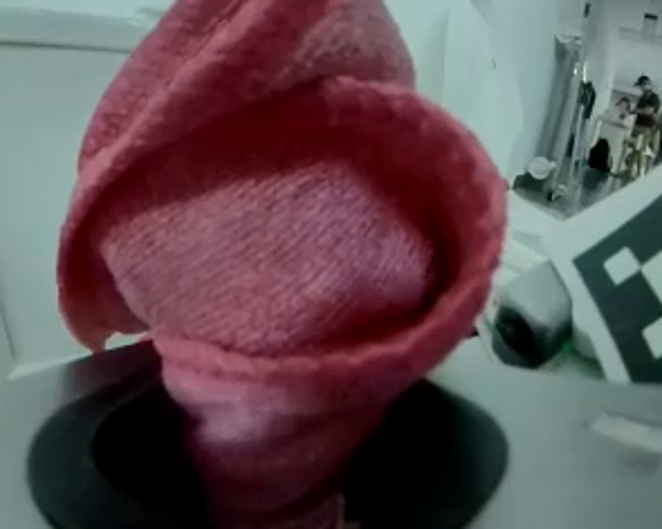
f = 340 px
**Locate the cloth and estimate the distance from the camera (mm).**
(x=281, y=245), 67 millimetres

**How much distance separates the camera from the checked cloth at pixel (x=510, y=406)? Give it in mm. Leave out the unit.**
Checked cloth not visible.

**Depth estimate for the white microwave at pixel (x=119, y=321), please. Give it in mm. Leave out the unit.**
No white microwave in view.

